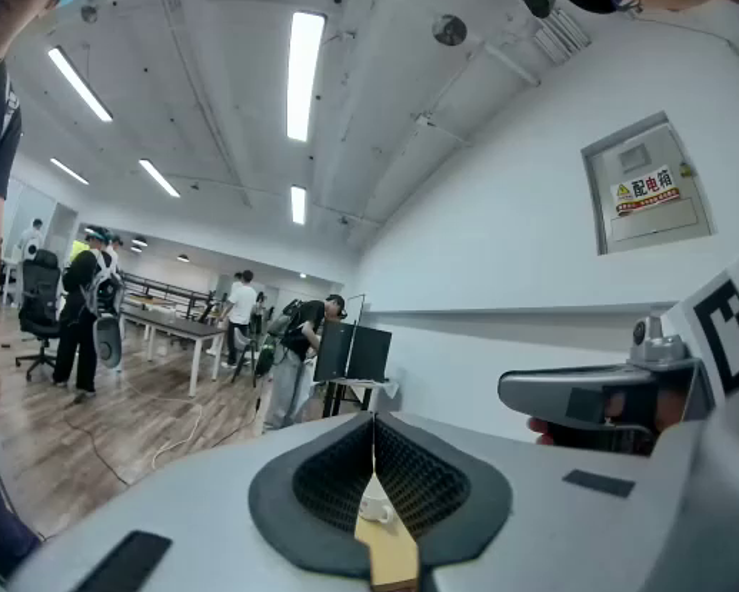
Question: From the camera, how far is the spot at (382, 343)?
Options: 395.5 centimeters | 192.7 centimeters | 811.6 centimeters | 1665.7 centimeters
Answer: 192.7 centimeters

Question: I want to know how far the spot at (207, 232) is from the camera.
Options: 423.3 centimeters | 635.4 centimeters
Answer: 423.3 centimeters

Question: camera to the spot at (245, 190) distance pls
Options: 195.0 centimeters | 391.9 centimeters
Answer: 391.9 centimeters

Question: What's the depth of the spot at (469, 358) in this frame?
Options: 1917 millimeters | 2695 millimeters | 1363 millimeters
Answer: 1363 millimeters

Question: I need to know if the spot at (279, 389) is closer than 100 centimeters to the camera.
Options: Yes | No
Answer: No

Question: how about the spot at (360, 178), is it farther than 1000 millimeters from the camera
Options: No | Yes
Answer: Yes

